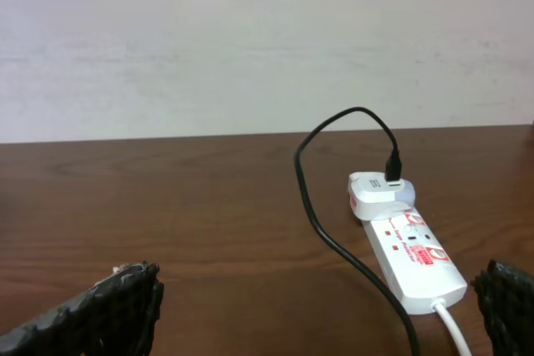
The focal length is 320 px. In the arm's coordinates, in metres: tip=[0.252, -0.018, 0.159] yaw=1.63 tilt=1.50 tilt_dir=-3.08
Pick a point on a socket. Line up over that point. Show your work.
Socket: at (415, 258)
Going straight down, the gripper lands: below the image
Offset right in the image ≈ 0.093 m
Offset up in the image ≈ 0.159 m
Image right, in the arm's axes = (cos(yaw), sin(yaw)) = (cos(1.63), sin(1.63)) = (-0.059, 0.998)
Image up, in the arm's axes = (-sin(yaw), cos(yaw)) = (-0.998, -0.059)
Move = offset right × image right + offset up × image up = 0.093 × (-0.059, 0.998) + 0.159 × (-0.998, -0.059) = (-0.164, 0.083) m
New position = tip + move = (0.252, -0.018) + (-0.164, 0.083) = (0.088, 0.065) m
Length of the move = √((-0.164)² + 0.083²) = 0.184 m
Lined up before moving (within 0.02 m)? 0.184 ≥ 0.02, so no
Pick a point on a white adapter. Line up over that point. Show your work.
White adapter: at (381, 194)
Going straight down, the gripper lands: below the image
Offset right in the image ≈ 0.070 m
Offset up in the image ≈ 0.226 m
Image right, in the arm's axes = (cos(yaw), sin(yaw)) = (cos(1.63), sin(1.63)) = (-0.059, 0.998)
Image up, in the arm's axes = (-sin(yaw), cos(yaw)) = (-0.998, -0.059)
Move = offset right × image right + offset up × image up = 0.070 × (-0.059, 0.998) + 0.226 × (-0.998, -0.059) = (-0.230, 0.057) m
New position = tip + move = (0.252, -0.018) + (-0.230, 0.057) = (0.022, 0.039) m
Length of the move = √((-0.230)² + 0.057²) = 0.237 m
Lined up before moving (within 0.02 m)? 0.237 ≥ 0.02, so no
